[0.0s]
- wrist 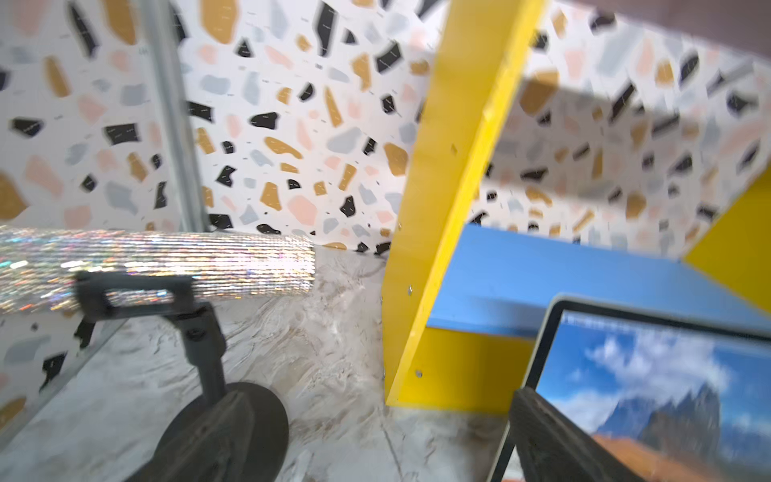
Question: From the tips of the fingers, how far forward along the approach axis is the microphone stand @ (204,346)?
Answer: 69 mm

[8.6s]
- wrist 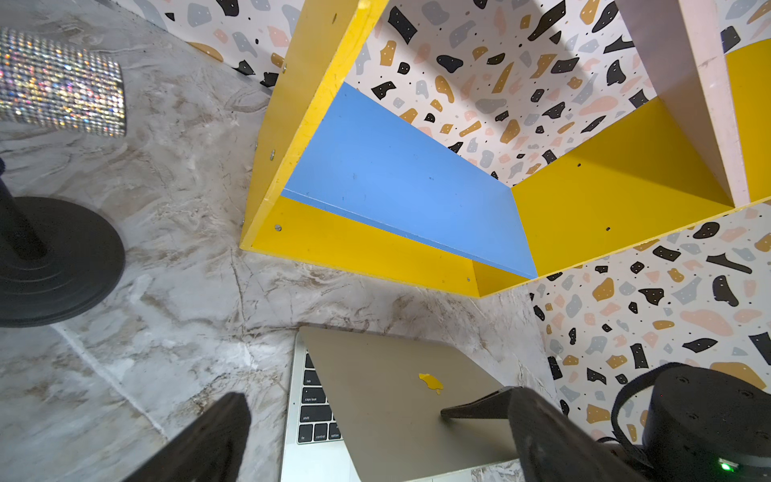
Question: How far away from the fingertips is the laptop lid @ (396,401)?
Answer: 204 mm

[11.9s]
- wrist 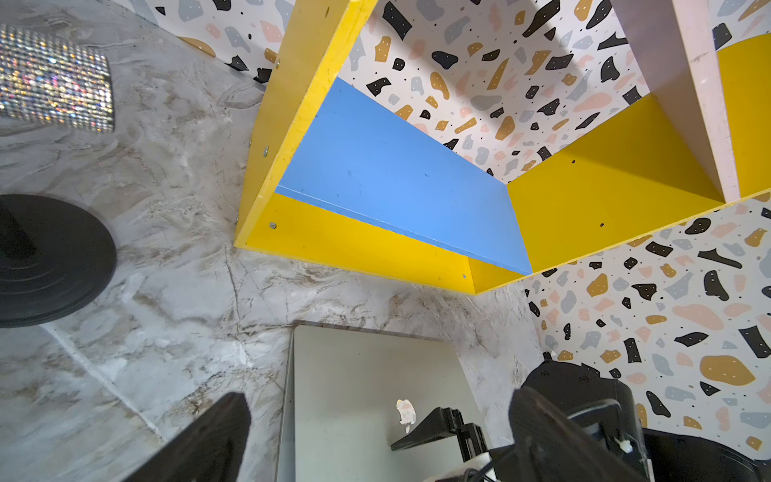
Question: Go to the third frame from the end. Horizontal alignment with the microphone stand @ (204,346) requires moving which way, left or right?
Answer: left

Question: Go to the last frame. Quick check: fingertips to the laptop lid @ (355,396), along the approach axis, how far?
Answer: 177 mm

